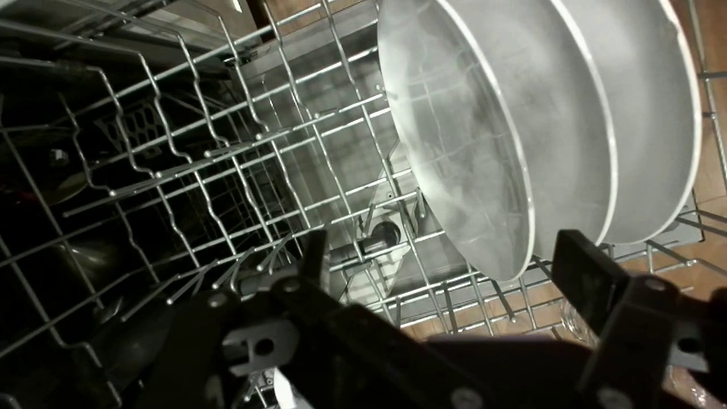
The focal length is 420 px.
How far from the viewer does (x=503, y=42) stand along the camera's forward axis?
0.221 metres

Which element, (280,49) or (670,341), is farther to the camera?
(280,49)

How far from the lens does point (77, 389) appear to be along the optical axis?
1.071ft

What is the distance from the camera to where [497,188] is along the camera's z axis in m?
0.228

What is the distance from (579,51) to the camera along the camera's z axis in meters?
0.175

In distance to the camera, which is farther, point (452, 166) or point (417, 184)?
point (417, 184)

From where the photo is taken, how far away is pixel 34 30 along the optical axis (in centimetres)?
26.6

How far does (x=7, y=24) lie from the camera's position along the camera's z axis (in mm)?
247

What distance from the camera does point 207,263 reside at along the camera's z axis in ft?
1.362

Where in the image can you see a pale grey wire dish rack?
[317, 117]

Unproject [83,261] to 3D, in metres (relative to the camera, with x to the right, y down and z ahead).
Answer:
(-0.258, 0.051, 0.380)

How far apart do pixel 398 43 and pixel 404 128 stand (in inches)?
3.52

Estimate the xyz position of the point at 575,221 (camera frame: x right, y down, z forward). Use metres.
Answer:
(0.116, 0.009, 0.232)

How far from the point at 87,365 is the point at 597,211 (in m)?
0.380

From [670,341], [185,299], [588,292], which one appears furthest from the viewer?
[185,299]

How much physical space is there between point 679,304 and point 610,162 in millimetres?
90

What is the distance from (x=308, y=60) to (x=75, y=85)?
436 mm

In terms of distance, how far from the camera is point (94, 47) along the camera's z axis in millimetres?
328
